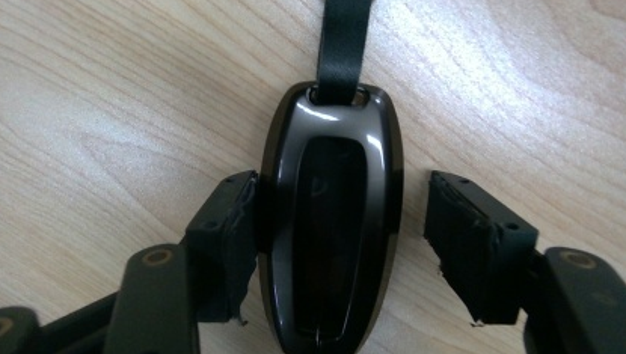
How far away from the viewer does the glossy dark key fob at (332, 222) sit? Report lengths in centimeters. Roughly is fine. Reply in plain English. The camera sees the glossy dark key fob at (332, 222) at a depth of 8 centimeters.
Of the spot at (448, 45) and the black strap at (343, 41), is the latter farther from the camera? Nope
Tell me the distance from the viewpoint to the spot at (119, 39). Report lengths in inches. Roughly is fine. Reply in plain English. From where the picture was taken, the spot at (119, 39) is about 4 inches away.
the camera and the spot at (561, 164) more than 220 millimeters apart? Nope
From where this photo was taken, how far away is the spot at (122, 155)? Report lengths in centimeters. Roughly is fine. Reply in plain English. The z-distance from the camera to the spot at (122, 155) is 11 centimeters.
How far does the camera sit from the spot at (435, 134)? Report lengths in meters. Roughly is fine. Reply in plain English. Seen from the camera, the spot at (435, 134) lies at a depth of 0.10 meters.
